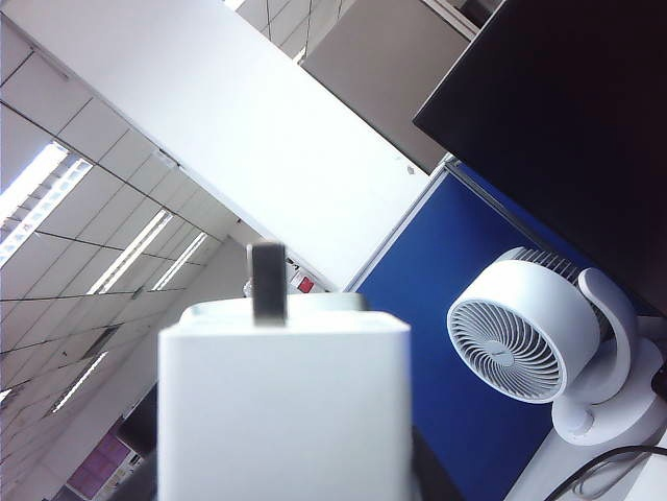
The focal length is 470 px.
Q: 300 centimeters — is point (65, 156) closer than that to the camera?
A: Yes.
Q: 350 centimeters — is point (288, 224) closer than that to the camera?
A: Yes.
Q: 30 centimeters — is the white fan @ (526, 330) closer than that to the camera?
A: No.
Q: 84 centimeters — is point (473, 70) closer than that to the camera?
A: Yes.
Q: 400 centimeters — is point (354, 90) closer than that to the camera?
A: Yes.
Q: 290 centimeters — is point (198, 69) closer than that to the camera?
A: Yes.
